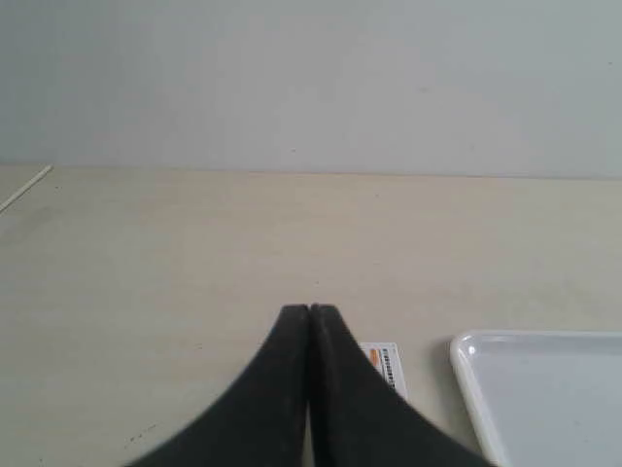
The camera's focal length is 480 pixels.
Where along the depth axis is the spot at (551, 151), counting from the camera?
Around 0.708 meters.
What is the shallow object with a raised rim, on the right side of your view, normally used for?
It is normally used for holding or carrying things.
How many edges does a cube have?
12 edges
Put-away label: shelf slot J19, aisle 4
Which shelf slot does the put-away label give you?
Shelf slot J19
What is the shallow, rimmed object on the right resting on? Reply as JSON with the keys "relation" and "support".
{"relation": "on", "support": "table"}
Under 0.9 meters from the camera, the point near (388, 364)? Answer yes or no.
Yes.
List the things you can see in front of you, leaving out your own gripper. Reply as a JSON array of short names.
["light wooden table", "white tray", "white printed item with an orange mark", "thin pale strip", "plain pale wall"]
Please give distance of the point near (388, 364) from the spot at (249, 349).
Around 0.112 meters.
